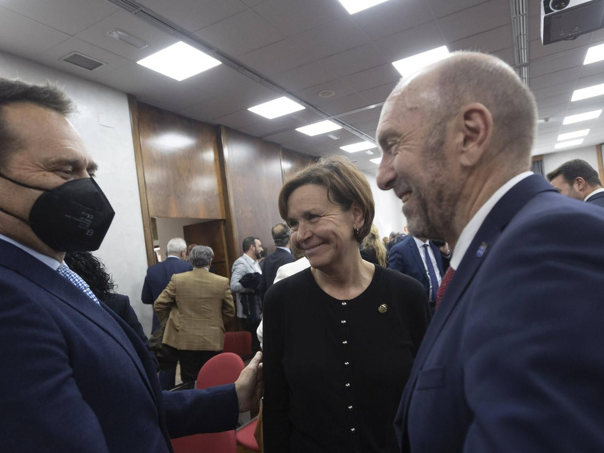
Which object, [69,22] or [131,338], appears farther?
[69,22]

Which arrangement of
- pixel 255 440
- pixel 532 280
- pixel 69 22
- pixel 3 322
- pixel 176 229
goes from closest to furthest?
pixel 532 280
pixel 3 322
pixel 255 440
pixel 69 22
pixel 176 229

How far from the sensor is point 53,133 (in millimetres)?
962

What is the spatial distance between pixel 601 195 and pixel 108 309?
3.76 metres

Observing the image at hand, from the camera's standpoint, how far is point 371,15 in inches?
177

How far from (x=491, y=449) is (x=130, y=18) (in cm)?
454

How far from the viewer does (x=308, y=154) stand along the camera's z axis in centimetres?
1022

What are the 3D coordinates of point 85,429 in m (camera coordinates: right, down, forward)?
(-0.32, 0.30, 0.61)

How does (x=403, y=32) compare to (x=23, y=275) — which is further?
(x=403, y=32)

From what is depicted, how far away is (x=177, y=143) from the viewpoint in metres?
6.38

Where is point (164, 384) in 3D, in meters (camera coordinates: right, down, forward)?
(-1.42, 1.63, 4.31)

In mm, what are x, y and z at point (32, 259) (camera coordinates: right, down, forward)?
(-532, 67, 839)

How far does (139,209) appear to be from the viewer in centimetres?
552

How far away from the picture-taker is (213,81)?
5532mm

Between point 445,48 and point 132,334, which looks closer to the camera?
point 132,334

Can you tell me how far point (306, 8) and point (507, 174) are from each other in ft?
13.0

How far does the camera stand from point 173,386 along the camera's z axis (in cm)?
451

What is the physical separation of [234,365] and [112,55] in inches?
149

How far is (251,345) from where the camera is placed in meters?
4.88

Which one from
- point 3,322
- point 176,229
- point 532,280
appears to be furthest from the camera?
point 176,229

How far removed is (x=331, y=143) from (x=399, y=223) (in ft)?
22.4

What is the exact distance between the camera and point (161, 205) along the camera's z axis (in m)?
5.89

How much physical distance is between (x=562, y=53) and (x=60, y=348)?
7107mm
